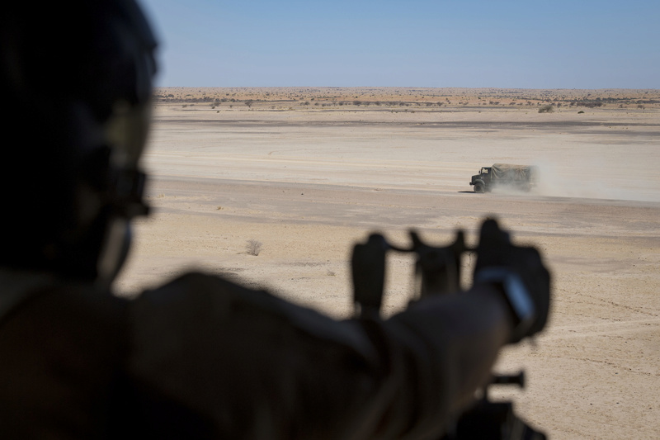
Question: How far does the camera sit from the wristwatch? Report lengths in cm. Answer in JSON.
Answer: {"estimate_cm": 103.7}

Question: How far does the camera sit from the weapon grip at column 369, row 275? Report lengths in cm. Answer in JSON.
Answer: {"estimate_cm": 129.2}

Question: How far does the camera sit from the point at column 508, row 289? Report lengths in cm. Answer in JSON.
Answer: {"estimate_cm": 104.0}

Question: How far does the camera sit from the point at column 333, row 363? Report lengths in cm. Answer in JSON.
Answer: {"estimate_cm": 84.5}

